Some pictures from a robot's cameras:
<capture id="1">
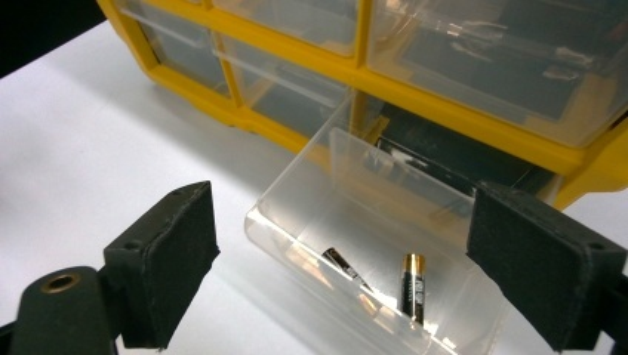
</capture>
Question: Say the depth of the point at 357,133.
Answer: Around 242 millimeters

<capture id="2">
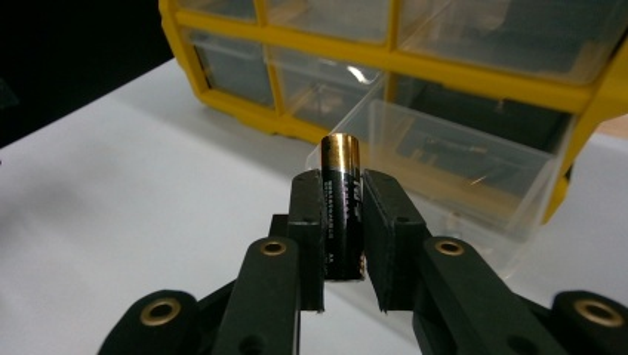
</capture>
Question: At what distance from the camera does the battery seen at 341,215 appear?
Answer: Around 86 millimeters

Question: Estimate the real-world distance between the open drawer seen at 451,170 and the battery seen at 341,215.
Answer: Around 170 millimeters

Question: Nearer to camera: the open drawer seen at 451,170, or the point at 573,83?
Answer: The point at 573,83

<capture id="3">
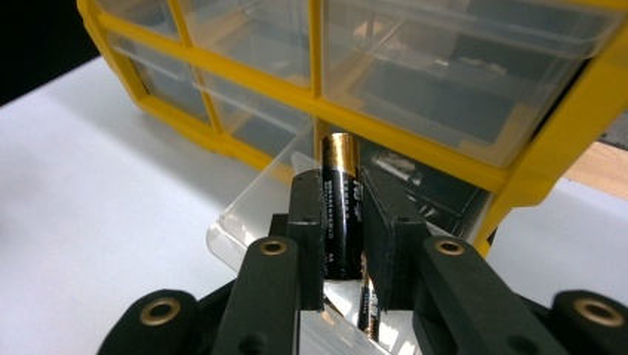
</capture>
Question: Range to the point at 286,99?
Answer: Around 217 millimeters

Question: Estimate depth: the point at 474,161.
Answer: Around 168 millimeters

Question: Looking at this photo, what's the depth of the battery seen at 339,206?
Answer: Around 88 millimeters

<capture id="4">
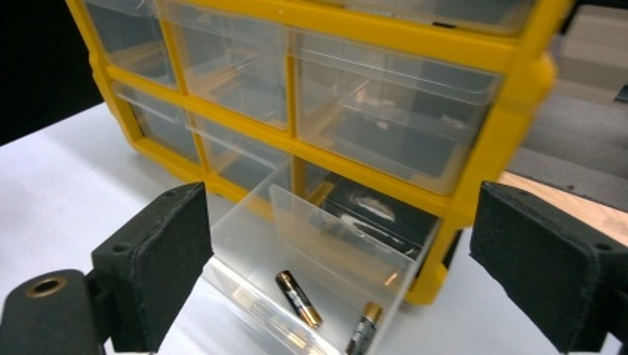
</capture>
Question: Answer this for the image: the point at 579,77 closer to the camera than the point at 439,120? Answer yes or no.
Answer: No

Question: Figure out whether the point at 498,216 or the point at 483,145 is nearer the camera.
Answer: The point at 498,216

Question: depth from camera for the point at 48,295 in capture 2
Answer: Around 257 millimeters

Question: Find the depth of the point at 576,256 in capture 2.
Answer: Around 233 millimeters

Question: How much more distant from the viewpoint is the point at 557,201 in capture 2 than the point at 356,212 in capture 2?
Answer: Around 132 millimeters

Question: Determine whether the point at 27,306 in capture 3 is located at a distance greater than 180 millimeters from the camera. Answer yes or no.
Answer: Yes

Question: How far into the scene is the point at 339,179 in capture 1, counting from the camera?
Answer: Around 235 millimeters

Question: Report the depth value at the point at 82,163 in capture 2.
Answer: Around 370 millimeters

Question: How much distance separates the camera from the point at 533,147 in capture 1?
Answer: Around 151 millimeters

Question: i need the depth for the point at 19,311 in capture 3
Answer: Around 251 millimeters

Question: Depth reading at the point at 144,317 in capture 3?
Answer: Around 51 millimeters

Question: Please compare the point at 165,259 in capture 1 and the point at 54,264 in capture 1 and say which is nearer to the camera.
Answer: The point at 165,259 in capture 1

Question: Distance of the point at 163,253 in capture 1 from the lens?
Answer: Around 69 millimeters

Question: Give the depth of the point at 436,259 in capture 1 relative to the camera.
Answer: Around 240 millimeters

